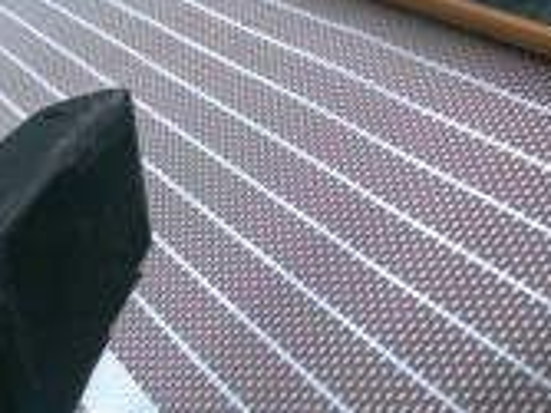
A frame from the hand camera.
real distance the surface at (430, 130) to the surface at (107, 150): 88 millimetres
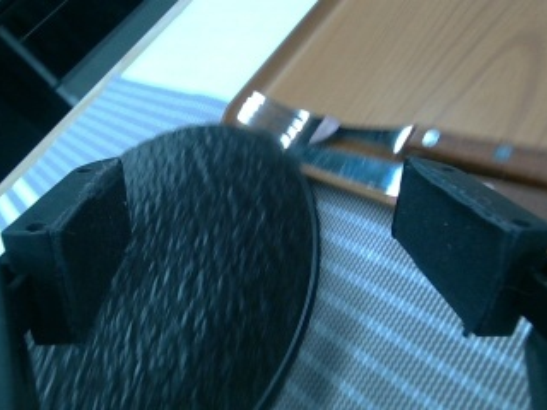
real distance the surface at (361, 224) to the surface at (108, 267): 118 millimetres
